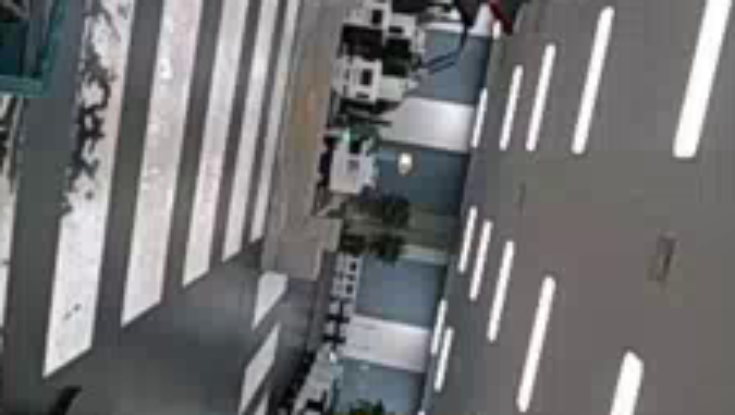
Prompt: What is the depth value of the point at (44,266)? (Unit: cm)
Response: Approximately 237 cm.

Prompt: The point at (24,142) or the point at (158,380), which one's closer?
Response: The point at (24,142).

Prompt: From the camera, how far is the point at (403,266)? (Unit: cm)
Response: Approximately 1429 cm.

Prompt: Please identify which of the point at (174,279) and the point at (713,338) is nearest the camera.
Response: The point at (713,338).

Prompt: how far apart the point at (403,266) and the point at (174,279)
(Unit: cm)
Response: Approximately 1052 cm.

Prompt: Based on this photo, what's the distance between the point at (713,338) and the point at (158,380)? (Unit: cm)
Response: Approximately 285 cm.

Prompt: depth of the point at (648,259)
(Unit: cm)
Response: Approximately 434 cm.

